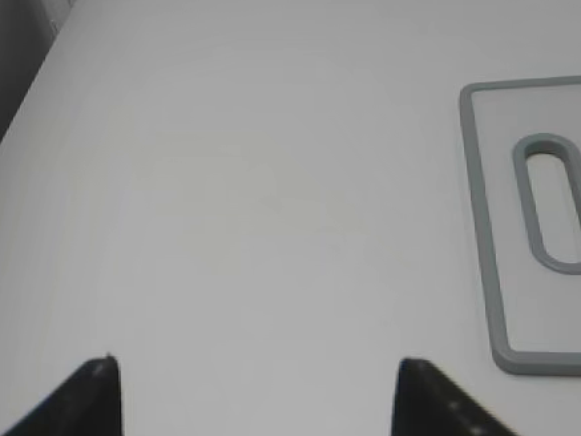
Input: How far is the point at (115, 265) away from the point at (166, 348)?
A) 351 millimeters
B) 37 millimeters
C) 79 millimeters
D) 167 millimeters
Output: C
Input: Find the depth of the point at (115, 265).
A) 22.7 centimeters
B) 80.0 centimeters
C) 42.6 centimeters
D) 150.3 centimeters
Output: C
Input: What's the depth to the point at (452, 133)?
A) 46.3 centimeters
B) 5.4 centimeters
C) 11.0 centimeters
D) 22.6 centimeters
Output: A
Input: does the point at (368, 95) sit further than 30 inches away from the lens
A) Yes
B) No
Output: B
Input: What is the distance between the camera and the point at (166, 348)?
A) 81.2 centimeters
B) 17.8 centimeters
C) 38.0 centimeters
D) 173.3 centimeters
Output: C
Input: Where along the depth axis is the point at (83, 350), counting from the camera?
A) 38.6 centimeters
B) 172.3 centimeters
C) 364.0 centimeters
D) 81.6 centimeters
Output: A
